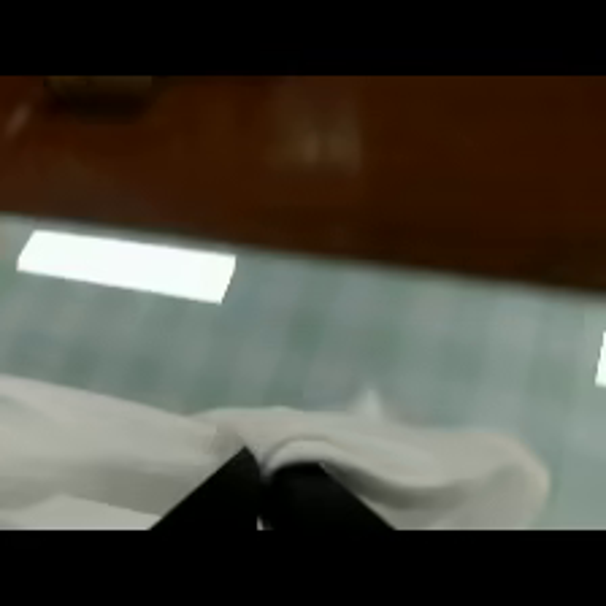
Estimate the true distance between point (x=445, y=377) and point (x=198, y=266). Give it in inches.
It's about 11.9 in.
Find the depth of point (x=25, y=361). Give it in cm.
Point (x=25, y=361) sits about 70.3 cm away.
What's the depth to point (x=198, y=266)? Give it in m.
It's about 0.713 m away.
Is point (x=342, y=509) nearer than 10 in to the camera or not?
yes
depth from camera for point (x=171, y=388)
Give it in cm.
Roughly 63.9 cm from the viewpoint.
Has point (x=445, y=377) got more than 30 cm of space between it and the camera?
yes
